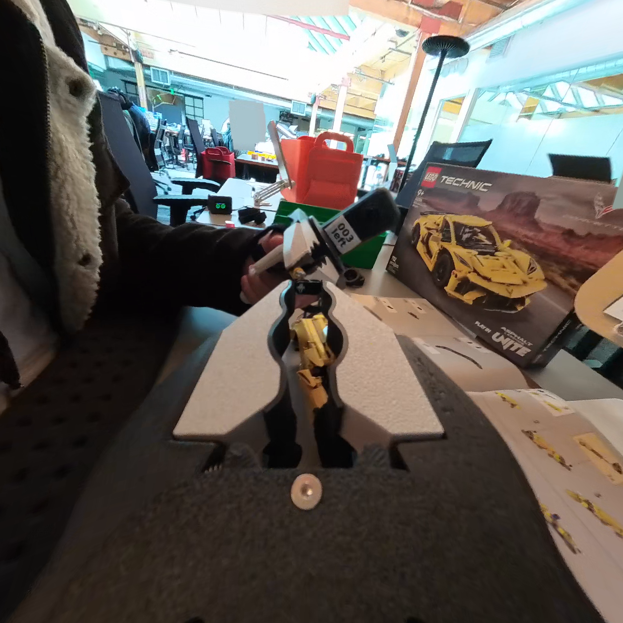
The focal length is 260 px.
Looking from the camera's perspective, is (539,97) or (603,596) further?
(539,97)

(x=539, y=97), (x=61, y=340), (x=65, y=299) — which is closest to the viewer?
(x=65, y=299)

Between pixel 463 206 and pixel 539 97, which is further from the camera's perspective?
pixel 539 97

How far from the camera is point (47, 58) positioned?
0.198 metres

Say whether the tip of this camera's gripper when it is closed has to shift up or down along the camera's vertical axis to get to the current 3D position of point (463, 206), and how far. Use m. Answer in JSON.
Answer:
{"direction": "up", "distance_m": 0.186}

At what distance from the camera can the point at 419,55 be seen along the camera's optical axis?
4.200m

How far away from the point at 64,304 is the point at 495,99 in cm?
663.5

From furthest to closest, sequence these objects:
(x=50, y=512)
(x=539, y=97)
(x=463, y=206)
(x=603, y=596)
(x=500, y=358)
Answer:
(x=539, y=97) → (x=463, y=206) → (x=500, y=358) → (x=603, y=596) → (x=50, y=512)

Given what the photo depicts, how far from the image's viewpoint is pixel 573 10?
316.8cm

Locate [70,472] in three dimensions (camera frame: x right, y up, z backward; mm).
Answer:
(-169, -113, -183)

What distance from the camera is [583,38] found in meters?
3.135

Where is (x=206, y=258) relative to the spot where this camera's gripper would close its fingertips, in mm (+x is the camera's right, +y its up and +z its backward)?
(-136, 54, -188)

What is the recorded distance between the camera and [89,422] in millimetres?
214

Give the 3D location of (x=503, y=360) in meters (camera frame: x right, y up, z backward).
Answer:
(0.288, -0.073, -0.391)

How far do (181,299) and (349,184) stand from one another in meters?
1.023

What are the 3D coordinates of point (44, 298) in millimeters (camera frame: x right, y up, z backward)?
(-271, 14, -265)

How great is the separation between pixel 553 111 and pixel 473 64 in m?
1.850

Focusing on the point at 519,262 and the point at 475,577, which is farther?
the point at 519,262

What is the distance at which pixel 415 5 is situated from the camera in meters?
3.869

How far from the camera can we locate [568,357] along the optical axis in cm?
47.2

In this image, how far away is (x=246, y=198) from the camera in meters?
1.244

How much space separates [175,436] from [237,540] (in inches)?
1.15

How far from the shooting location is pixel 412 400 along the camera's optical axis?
7.1cm

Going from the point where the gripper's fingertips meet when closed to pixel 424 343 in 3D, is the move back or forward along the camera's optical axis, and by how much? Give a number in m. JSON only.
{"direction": "forward", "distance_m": 0.267}

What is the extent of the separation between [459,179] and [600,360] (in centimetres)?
194.7

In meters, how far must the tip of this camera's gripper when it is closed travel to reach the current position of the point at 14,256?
0.274

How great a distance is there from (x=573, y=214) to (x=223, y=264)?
478mm
